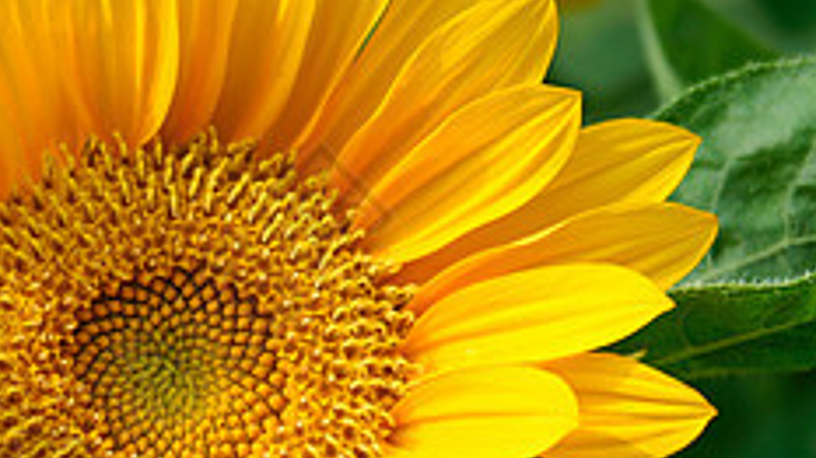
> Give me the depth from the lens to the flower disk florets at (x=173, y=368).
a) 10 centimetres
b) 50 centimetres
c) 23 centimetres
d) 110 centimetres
b) 50 centimetres
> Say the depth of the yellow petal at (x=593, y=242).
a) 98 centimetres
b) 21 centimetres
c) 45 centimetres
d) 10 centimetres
c) 45 centimetres
